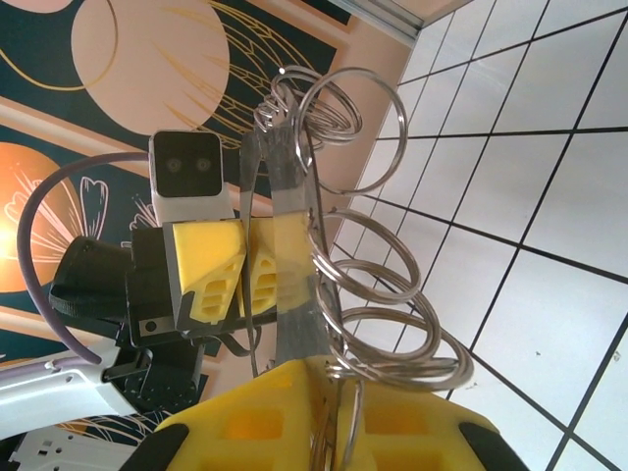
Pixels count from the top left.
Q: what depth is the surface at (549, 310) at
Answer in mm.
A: 278 millimetres
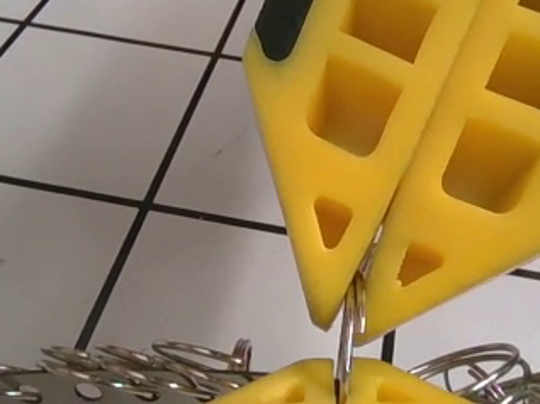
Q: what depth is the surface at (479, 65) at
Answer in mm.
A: 81 millimetres
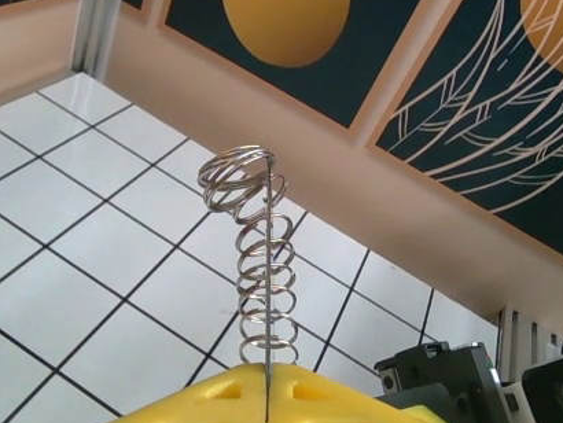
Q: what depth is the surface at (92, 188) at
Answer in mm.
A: 635 millimetres
